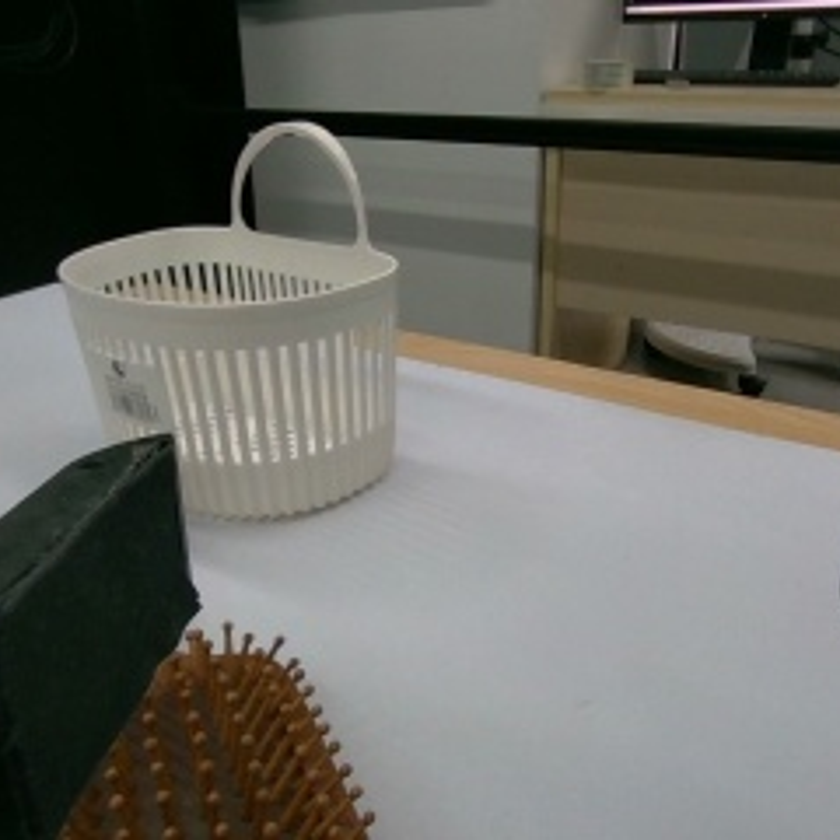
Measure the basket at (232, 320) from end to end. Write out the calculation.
Actual span ≈ 14.2 cm
Edge pixels: (100, 407), (396, 271)
Span in pixels = √((396 − 100)² + (407 − 271)²) = 326 px
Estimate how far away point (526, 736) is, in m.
0.23
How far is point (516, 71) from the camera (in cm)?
139.6
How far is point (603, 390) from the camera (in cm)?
51.0
